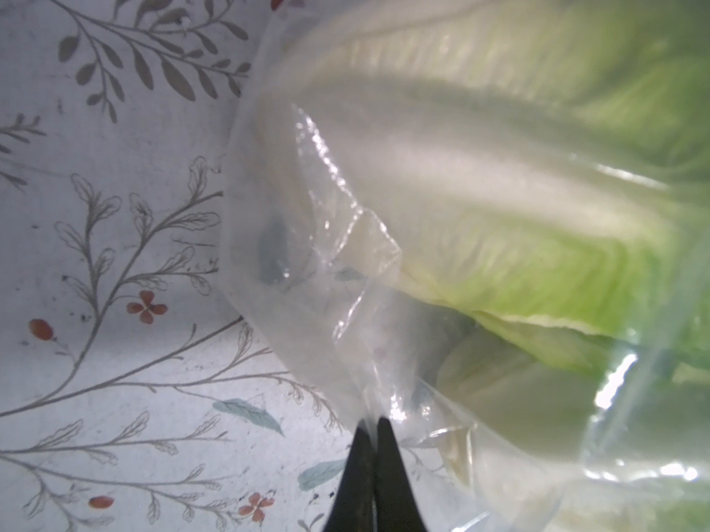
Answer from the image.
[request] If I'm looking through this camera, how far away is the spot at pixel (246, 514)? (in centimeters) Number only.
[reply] 14.6
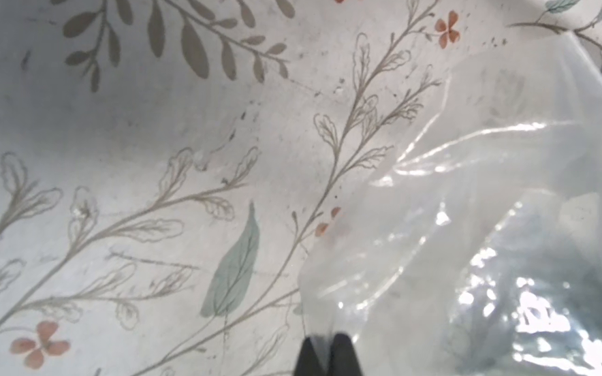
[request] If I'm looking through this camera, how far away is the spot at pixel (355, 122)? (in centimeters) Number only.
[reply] 14.8
